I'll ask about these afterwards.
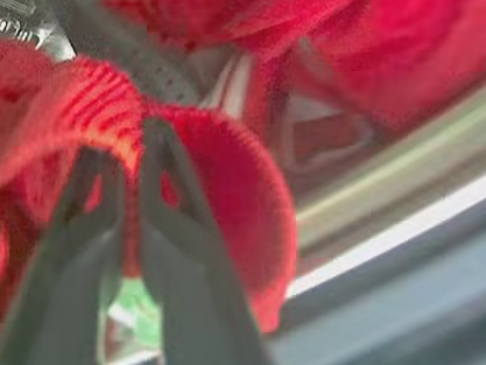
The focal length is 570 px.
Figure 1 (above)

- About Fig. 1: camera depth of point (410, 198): 17.0 cm
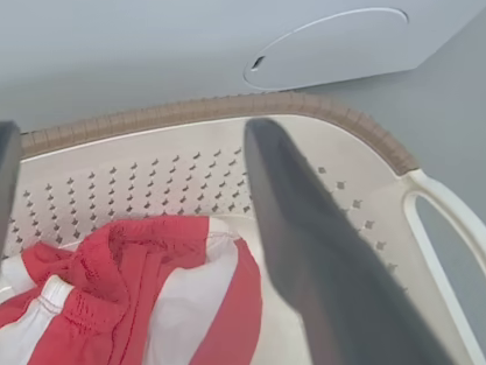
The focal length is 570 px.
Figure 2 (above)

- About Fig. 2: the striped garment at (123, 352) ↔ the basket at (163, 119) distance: 13.5 cm
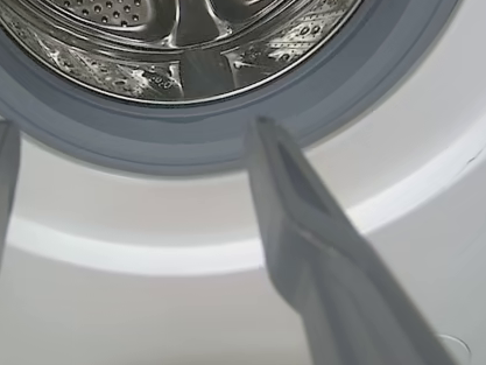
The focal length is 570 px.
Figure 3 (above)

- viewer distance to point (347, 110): 40.8 cm
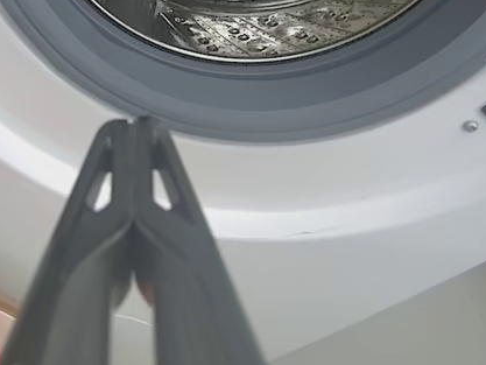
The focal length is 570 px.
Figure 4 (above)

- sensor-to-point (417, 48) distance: 37.7 cm
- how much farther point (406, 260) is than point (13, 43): 10.8 cm
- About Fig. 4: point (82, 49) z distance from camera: 36.2 cm
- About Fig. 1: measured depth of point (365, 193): 17.7 cm
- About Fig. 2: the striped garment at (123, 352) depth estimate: 33.4 cm
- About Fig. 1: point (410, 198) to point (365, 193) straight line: 1.3 cm
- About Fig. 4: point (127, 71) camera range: 38.3 cm
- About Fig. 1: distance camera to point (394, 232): 16.7 cm
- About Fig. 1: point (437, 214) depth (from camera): 16.5 cm
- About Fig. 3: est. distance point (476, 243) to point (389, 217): 7.8 cm
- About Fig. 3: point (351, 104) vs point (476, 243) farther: Point (476, 243)
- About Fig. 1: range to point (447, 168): 17.0 cm
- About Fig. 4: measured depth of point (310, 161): 42.7 cm
